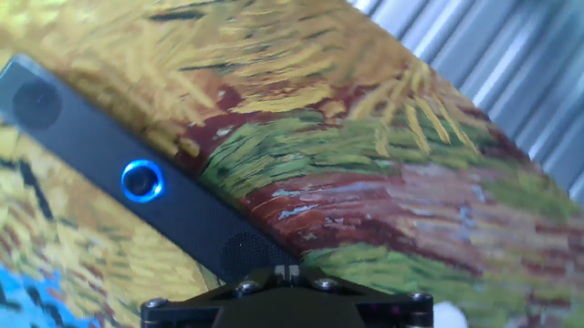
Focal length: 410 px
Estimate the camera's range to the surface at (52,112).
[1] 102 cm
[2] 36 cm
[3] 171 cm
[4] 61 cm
2
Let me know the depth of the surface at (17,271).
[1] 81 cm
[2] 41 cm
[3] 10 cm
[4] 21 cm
2
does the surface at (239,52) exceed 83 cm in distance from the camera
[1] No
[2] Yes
1
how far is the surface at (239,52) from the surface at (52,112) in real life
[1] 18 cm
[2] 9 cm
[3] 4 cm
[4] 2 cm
1
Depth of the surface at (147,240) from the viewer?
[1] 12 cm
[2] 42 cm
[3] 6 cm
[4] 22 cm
2
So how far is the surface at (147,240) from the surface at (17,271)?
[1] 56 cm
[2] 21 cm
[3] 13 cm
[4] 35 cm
3
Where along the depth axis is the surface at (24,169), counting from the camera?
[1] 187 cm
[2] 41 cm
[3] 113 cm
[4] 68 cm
2
